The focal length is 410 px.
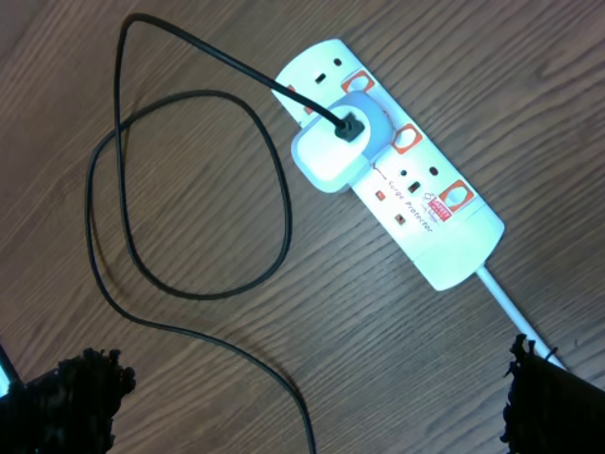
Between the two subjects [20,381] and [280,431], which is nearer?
[280,431]

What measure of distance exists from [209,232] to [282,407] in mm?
167

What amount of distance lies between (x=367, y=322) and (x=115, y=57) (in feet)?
1.135

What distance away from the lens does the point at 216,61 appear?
1.202 ft

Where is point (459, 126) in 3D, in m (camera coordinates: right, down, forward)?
(0.117, -0.075, 0.299)

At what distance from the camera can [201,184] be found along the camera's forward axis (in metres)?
0.376

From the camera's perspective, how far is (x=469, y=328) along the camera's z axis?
30.2 cm

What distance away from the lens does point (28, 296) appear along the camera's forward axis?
0.454 meters

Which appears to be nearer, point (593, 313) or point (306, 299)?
point (593, 313)

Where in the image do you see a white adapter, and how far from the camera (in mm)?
[328,154], 273 mm

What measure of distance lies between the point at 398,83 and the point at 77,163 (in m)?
0.328

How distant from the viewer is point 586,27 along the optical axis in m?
0.270

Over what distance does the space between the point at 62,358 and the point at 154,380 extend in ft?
0.388

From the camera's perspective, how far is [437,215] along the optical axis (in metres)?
0.281

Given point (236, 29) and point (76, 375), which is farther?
point (236, 29)

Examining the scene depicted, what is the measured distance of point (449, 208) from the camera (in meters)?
0.279

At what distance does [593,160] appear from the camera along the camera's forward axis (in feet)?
0.889

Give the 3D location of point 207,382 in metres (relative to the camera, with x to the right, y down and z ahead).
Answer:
(-0.087, 0.144, 0.381)
